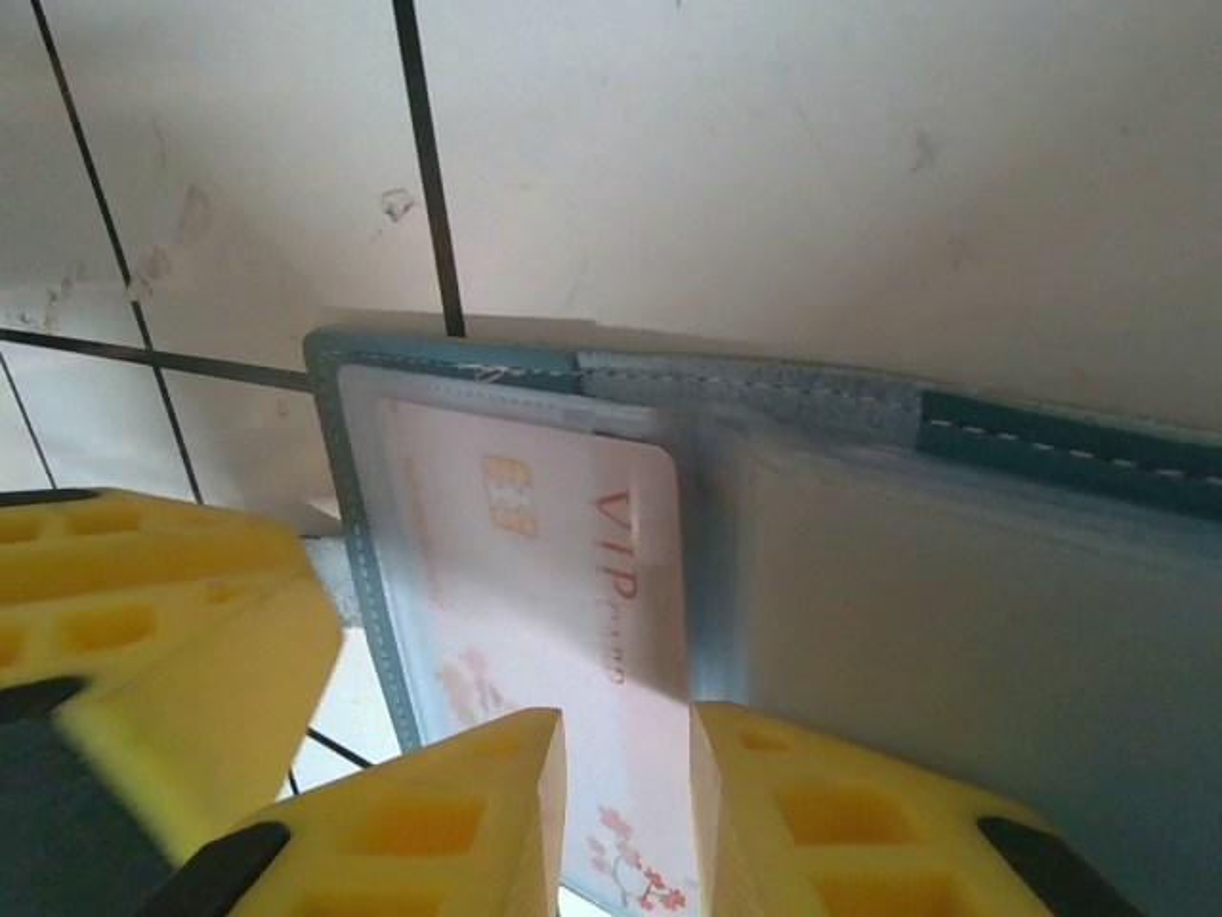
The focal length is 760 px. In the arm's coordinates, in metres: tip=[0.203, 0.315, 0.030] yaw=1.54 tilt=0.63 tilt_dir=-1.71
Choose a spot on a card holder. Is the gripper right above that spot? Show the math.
Card holder: pixel (965, 583)
Where the gripper would land: (676, 693)
Offset right in the image ≈ 0.032 m
Offset up in the image ≈ 0.028 m
Image right, in the arm's axes = (cos(yaw), sin(yaw)) = (cos(1.54), sin(1.54)) = (0.031, 1.000)
Image up, in the arm's axes = (-sin(yaw), cos(yaw)) = (-1.000, 0.031)
Move = offset right × image right + offset up × image up = 0.032 × (0.031, 1.000) + 0.028 × (-1.000, 0.031) = (-0.027, 0.033) m
Goal = tip + move = (0.203, 0.315) + (-0.027, 0.033) = (0.176, 0.348) m
Length of the move = √((-0.027)² + 0.033²) = 0.043 m
Lined up (within 0.02 m)? 0.043 ≥ 0.02, so no
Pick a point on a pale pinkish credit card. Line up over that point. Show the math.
Pale pinkish credit card: pixel (541, 526)
Where the gripper would land: (676, 693)
Offset right in the image ≈ -0.023 m
Offset up in the image ≈ 0.019 m
Image right, in the arm's axes = (cos(yaw), sin(yaw)) = (cos(1.54), sin(1.54)) = (0.031, 1.000)
Image up, in the arm's axes = (-sin(yaw), cos(yaw)) = (-1.000, 0.031)
Move = offset right × image right + offset up × image up = -0.023 × (0.031, 1.000) + 0.019 × (-1.000, 0.031) = (-0.020, -0.022) m
Goal = tip + move = (0.203, 0.315) + (-0.020, -0.022) = (0.183, 0.293) m
Length of the move = √((-0.020)² + (-0.022)²) = 0.030 m
Already lined up (within 0.02 m)? 0.030 ≥ 0.02, so no
